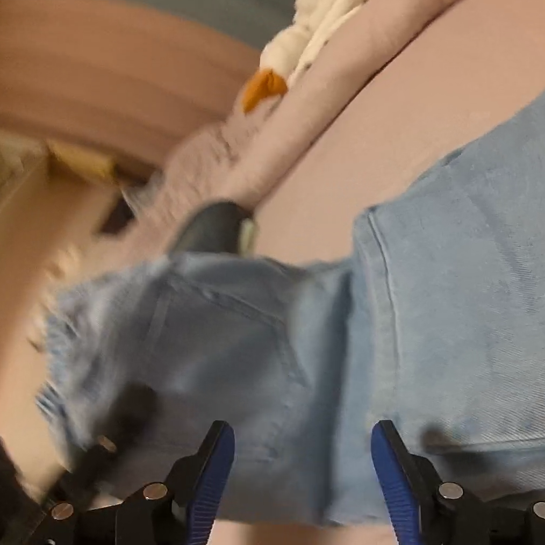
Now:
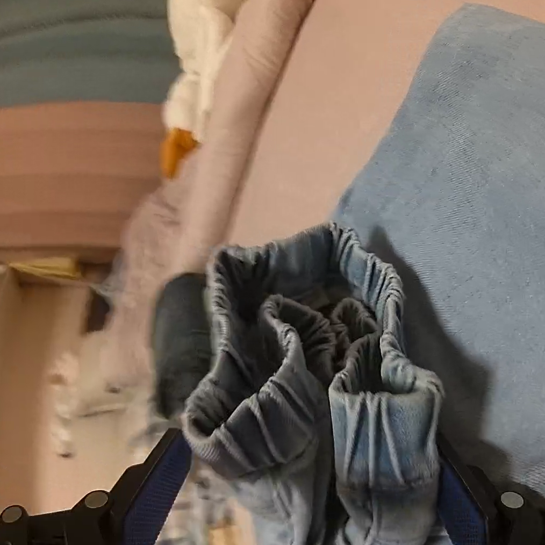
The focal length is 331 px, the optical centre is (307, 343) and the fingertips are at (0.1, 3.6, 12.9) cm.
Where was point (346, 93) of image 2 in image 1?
[459, 87]
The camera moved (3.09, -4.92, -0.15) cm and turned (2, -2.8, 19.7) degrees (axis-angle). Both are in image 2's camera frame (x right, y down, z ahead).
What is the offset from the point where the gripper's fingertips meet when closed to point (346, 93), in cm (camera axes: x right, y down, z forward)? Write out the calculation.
In image 1: (459, 87)
Lens distortion: too large to triangulate
Depth ≈ 19.9 cm
Right of the camera ≈ 3.0 cm
Down from the camera ≈ -19.2 cm
From the fingertips = (right, down, depth) - fingertips = (3.0, -19.2, 19.9) - (0.1, 3.6, 12.9) = (2.9, -22.8, 7.0) cm
Between the fingers? no
